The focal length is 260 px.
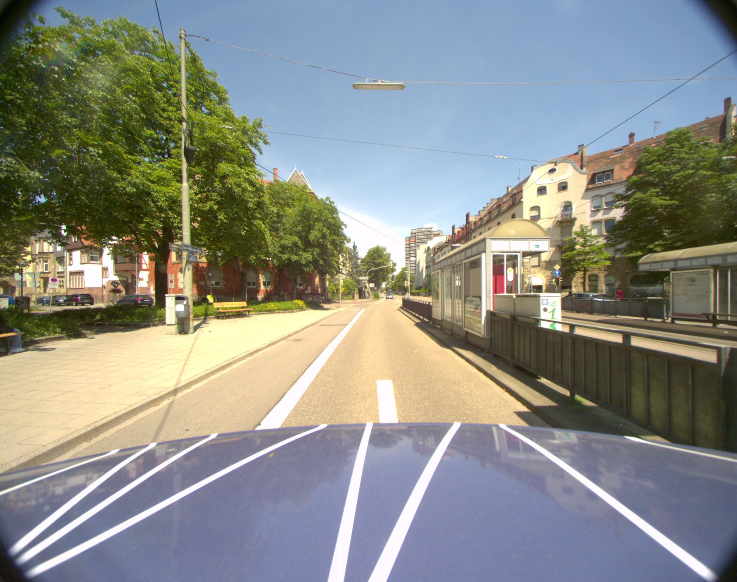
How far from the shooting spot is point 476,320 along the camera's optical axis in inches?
236

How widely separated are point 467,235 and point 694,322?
185 ft

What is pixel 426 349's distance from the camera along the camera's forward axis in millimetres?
7424

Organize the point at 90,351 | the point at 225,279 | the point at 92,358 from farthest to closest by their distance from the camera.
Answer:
the point at 225,279 > the point at 90,351 > the point at 92,358

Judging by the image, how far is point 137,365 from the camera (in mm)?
5599

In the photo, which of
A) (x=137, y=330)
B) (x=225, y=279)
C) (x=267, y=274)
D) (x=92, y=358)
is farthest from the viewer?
(x=267, y=274)

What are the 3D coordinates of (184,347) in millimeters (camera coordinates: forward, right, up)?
(7470, -5354, -1538)

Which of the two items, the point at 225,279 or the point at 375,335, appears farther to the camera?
the point at 225,279

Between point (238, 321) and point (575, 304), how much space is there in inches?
762

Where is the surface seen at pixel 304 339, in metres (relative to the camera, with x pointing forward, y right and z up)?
(9.44, -2.39, -1.65)

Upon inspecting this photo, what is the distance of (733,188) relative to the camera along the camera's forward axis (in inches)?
566

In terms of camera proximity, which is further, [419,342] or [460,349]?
[419,342]

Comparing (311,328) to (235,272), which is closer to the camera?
(311,328)

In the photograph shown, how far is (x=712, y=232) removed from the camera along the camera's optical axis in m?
16.0

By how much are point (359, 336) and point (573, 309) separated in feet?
47.0

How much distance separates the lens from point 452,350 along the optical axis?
678 cm

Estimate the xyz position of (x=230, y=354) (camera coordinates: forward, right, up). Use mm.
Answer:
(6716, -3618, -1577)

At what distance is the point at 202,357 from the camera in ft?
20.9

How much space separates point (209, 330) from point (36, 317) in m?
4.87

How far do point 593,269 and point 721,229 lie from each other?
2030 centimetres

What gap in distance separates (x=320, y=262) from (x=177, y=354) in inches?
588

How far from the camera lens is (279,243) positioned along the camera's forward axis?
71.4 ft

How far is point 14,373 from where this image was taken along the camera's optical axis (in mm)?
4843
